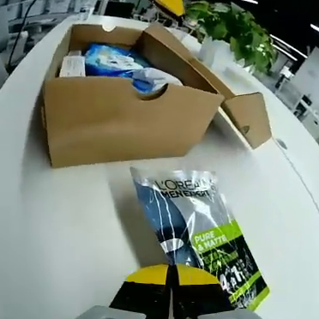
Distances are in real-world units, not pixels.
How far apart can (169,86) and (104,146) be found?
0.08m

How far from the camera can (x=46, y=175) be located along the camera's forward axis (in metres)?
0.14

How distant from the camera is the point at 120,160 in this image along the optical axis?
0.601 feet

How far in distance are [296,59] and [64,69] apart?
21.002 feet

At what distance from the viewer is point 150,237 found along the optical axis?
0.462ft

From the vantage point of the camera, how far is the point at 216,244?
132 millimetres

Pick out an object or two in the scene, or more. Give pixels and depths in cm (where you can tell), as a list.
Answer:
- soft sachet [199,236]: 13.2 cm
- white table [15,242]
- cardboard shoe box [118,117]: 13.8 cm

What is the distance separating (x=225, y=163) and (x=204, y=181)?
98mm

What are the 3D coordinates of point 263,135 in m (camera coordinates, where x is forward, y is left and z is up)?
(0.238, -0.154, 0.039)

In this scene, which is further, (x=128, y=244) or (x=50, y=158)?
(x=50, y=158)

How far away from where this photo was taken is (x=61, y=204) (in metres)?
0.13

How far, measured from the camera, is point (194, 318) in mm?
48

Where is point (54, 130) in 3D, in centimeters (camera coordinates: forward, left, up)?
(12.1, 8.0, 2.4)

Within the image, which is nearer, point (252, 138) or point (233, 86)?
point (252, 138)

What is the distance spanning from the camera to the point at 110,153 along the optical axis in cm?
16.8

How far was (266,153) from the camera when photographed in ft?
1.04

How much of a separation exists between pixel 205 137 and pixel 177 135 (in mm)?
99

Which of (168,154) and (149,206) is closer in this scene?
(149,206)
